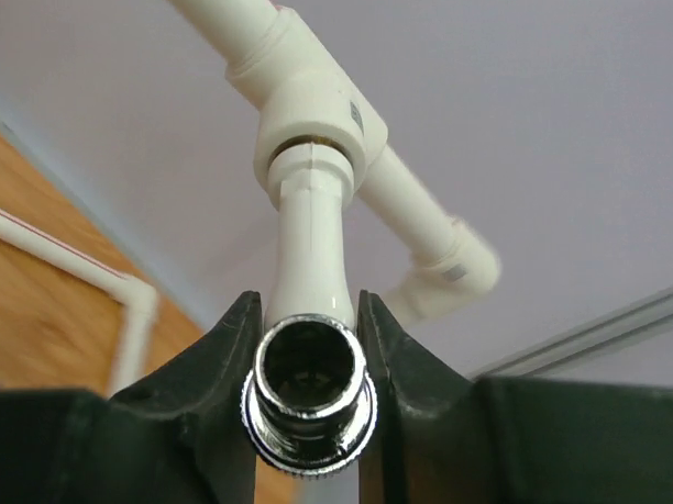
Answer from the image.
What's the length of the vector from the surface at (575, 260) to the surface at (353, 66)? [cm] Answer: Around 33.2 centimetres
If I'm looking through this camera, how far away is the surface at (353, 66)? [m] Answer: Around 0.474 metres
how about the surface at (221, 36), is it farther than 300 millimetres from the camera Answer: No
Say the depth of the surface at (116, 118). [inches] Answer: Around 20.6 inches
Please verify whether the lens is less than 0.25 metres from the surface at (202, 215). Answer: No
